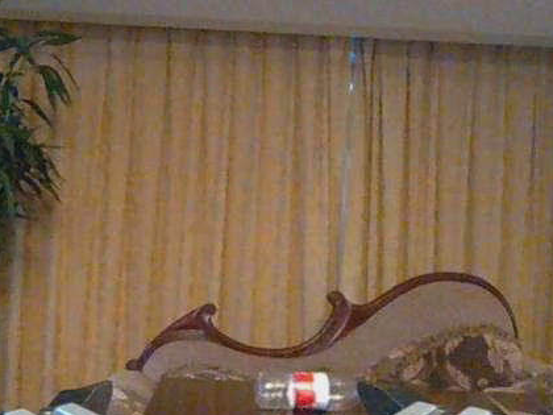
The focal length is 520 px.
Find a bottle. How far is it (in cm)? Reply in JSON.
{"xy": [285, 389], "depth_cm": 85.3}
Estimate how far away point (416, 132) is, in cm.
280.1
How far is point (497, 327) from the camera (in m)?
2.018
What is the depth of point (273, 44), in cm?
277.6
